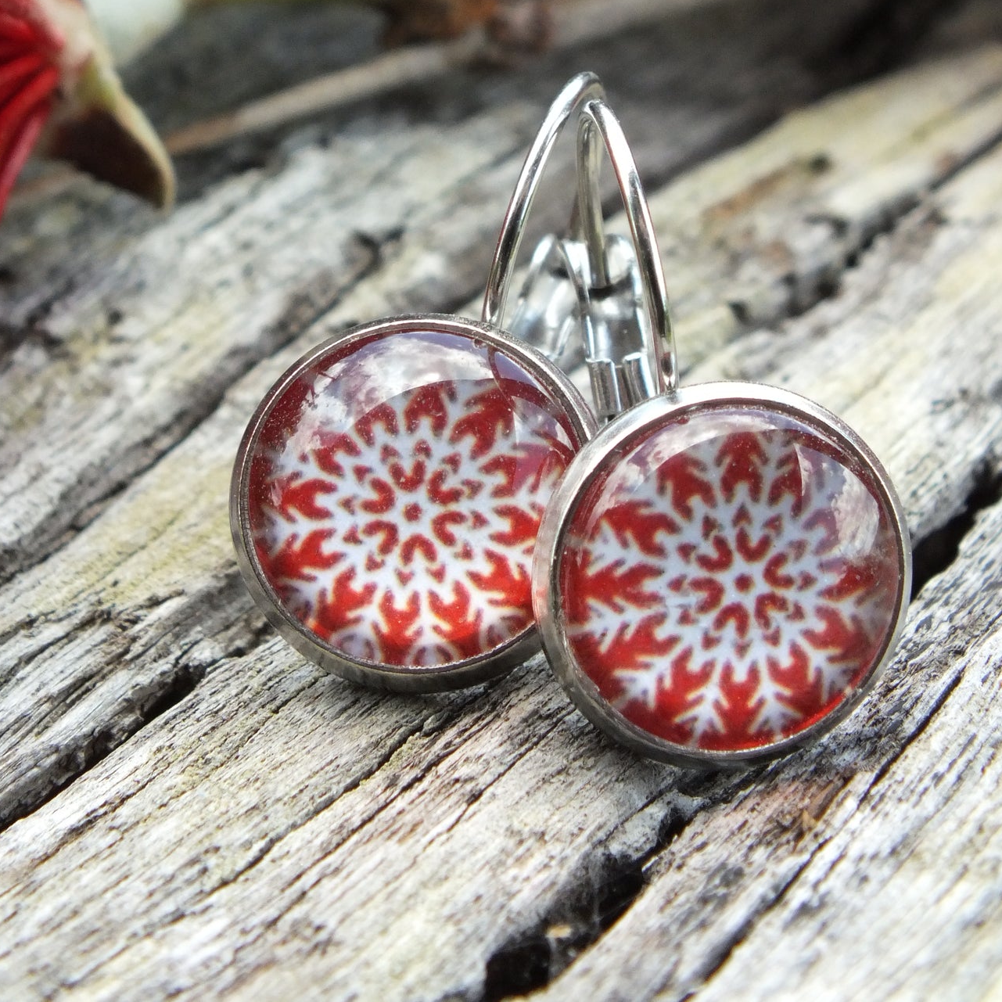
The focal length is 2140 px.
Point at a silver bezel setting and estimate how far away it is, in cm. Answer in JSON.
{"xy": [561, 533], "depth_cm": 7.5}
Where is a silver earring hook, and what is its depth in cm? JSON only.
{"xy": [614, 280], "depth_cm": 8.7}
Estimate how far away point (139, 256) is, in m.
0.10
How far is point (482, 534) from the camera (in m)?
0.08
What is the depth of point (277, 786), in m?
0.07
